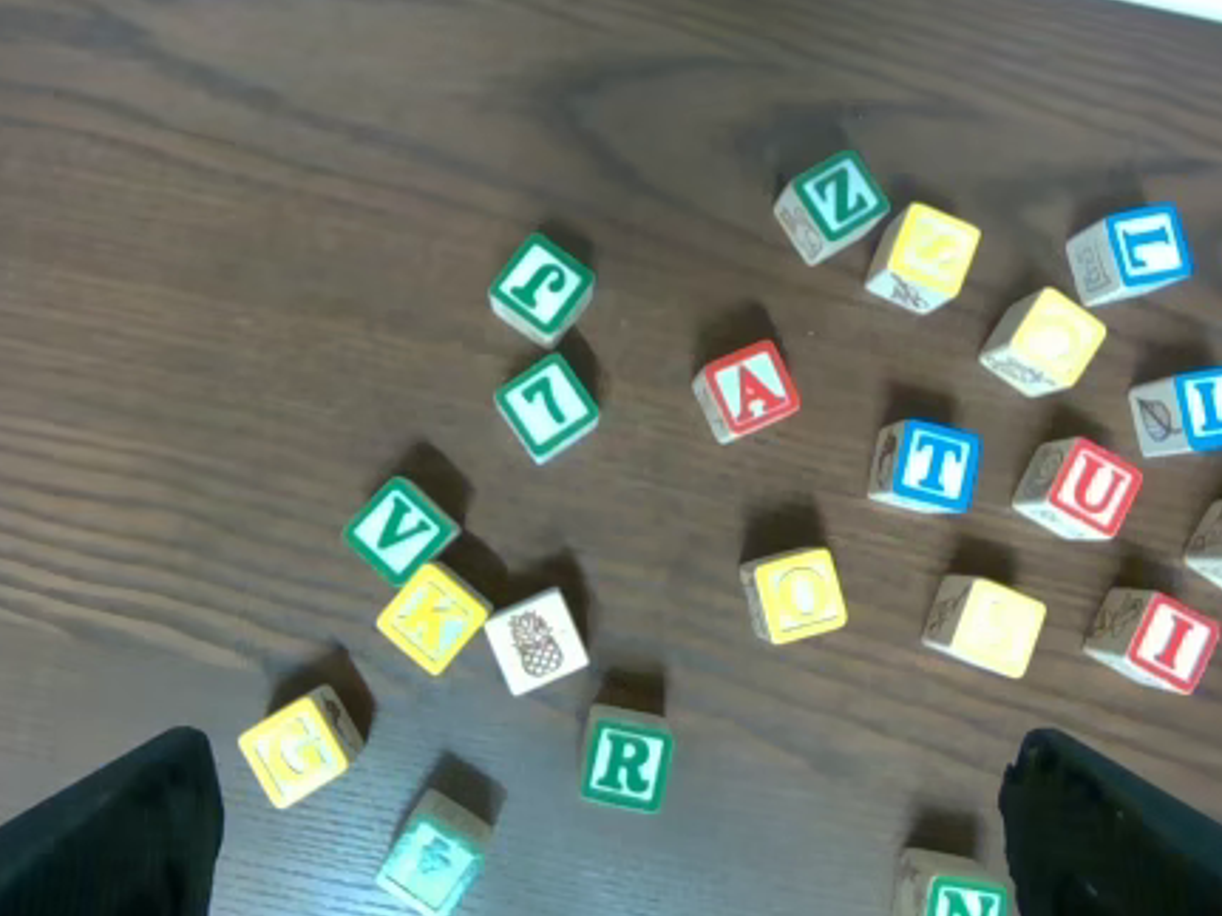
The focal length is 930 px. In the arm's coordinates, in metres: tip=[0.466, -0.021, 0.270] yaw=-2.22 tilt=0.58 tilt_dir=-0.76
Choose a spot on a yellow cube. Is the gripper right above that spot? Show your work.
Yellow cube: pixel (438, 611)
Spot straight below the gripper: (550, 630)
Offset right in the picture ≈ -0.041 m
Offset up in the picture ≈ 0.006 m
Picture right, in the arm's axes = (cos(yaw), sin(yaw)) = (cos(-2.22), sin(-2.22)) = (-0.605, -0.797)
Picture up, in the arm's axes = (-sin(yaw), cos(yaw)) = (0.797, -0.605)
Move = offset right × picture right + offset up × picture up = -0.041 × (-0.605, -0.797) + 0.006 × (0.797, -0.605) = (0.030, 0.029) m
New position = tip + move = (0.466, -0.021) + (0.030, 0.029) = (0.496, 0.008) m
Distance to move = √(0.030² + 0.029²) = 0.042 m
Lined up (within 0.02 m)? 0.042 ≥ 0.02, so no
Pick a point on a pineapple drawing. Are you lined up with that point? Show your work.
Pineapple drawing: pixel (531, 636)
Spot straight below the gripper: (550, 630)
Offset right in the picture ≈ -0.007 m
Offset up in the picture ≈ -0.003 m
Picture right, in the arm's axes = (cos(yaw), sin(yaw)) = (cos(-2.22), sin(-2.22)) = (-0.605, -0.797)
Picture up, in the arm's axes = (-sin(yaw), cos(yaw)) = (0.797, -0.605)
Move = offset right × picture right + offset up × picture up = -0.007 × (-0.605, -0.797) + (-0.003) × (0.797, -0.605) = (0.002, 0.007) m
New position = tip + move = (0.466, -0.021) + (0.002, 0.007) = (0.468, -0.014) m
Distance to move = √(0.002² + 0.007²) = 0.007 m
Lined up (within 0.02 m)? 0.007 < 0.02, so yes
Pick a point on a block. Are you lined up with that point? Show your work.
Block: pixel (1041, 344)
Spot straight below the gripper: (550, 630)
Offset right in the picture ≈ 0.189 m
Offset up in the picture ≈ 0.110 m
Picture right, in the arm's axes = (cos(yaw), sin(yaw)) = (cos(-2.22), sin(-2.22)) = (-0.605, -0.797)
Picture up, in the arm's axes = (-sin(yaw), cos(yaw)) = (0.797, -0.605)
Move = offset right × picture right + offset up × picture up = 0.189 × (-0.605, -0.797) + 0.110 × (0.797, -0.605) = (-0.027, -0.217) m
New position = tip + move = (0.466, -0.021) + (-0.027, -0.217) = (0.439, -0.238) m
Distance to move = √((-0.027)² + (-0.217)²) = 0.219 m
Lined up (within 0.02 m)? 0.219 ≥ 0.02, so no
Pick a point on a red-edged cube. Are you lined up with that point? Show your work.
Red-edged cube: pixel (747, 389)
Spot straight below the gripper: (550, 630)
Offset right in the picture ≈ 0.073 m
Offset up in the picture ≈ 0.091 m
Picture right, in the arm's axes = (cos(yaw), sin(yaw)) = (cos(-2.22), sin(-2.22)) = (-0.605, -0.797)
Picture up, in the arm's axes = (-sin(yaw), cos(yaw)) = (0.797, -0.605)
Move = offset right × picture right + offset up × picture up = 0.073 × (-0.605, -0.797) + 0.091 × (0.797, -0.605) = (0.028, -0.113) m
New position = tip + move = (0.466, -0.021) + (0.028, -0.113) = (0.494, -0.134) m
Distance to move = √(0.028² + (-0.113)²) = 0.116 m
Lined up (within 0.02 m)? 0.116 ≥ 0.02, so no
